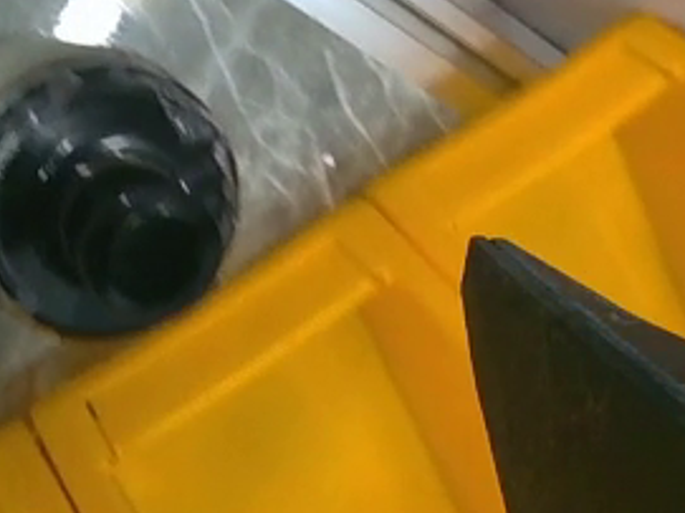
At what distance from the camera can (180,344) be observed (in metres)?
0.29

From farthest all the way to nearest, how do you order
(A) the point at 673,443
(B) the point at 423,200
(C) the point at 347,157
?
(C) the point at 347,157
(B) the point at 423,200
(A) the point at 673,443

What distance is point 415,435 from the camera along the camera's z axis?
1.208 ft

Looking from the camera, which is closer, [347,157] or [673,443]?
[673,443]

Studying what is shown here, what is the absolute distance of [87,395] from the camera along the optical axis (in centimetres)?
28.0

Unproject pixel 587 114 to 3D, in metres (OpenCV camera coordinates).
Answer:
(0.078, -0.046, 0.325)

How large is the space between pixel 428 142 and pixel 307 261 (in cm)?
7.6

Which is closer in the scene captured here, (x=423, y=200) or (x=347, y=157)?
(x=423, y=200)

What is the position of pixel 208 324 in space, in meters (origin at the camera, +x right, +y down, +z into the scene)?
(-0.039, 0.020, 0.291)

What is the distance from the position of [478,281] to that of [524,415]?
26mm

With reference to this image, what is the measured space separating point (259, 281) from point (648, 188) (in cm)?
16.8

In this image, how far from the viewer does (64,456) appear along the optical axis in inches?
10.63

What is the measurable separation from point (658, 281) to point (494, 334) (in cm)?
28.5

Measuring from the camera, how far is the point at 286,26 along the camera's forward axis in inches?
12.50

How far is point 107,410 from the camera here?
10.97 inches

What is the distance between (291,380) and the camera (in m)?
0.34

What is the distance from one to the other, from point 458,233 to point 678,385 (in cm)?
21.3

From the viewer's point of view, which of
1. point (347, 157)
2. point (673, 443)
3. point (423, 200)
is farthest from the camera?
point (347, 157)

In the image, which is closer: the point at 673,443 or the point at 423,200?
the point at 673,443

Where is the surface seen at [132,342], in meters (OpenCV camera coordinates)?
(-0.064, 0.026, 0.301)

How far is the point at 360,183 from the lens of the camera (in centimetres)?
34.1

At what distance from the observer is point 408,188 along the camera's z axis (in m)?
0.31
